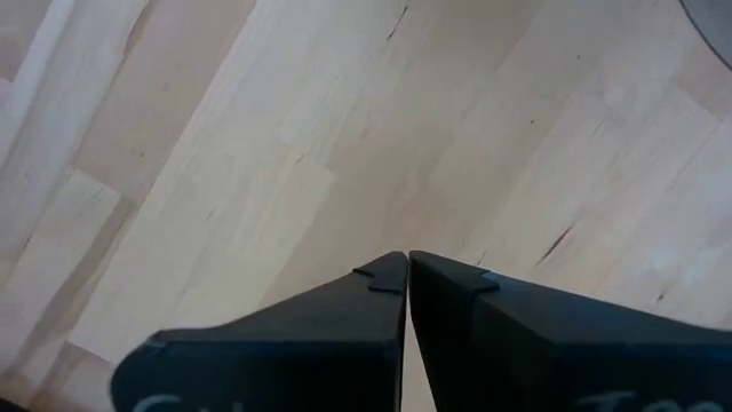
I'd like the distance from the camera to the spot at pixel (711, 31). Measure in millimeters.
Approx. 236 mm.
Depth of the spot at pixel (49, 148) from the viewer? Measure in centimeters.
Approx. 21.3 cm.
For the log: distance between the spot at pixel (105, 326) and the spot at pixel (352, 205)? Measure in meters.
Approx. 0.173 m.
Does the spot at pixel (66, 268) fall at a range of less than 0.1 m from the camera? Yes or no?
No.
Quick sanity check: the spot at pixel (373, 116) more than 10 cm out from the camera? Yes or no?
Yes.
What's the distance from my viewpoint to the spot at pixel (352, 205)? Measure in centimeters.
Approx. 23.4 cm.
